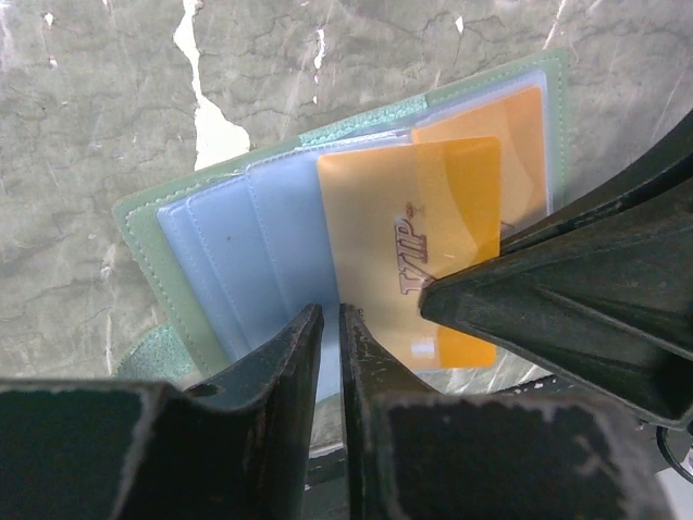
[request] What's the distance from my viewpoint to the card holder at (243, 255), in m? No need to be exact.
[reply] 0.14 m
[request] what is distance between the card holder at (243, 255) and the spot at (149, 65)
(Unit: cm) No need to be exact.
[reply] 6 cm
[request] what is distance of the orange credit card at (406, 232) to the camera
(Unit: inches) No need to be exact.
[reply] 5 in
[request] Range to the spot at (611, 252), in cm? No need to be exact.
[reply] 12 cm
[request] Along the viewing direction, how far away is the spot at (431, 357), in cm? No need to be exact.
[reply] 17 cm
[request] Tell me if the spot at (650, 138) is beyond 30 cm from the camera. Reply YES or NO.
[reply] NO
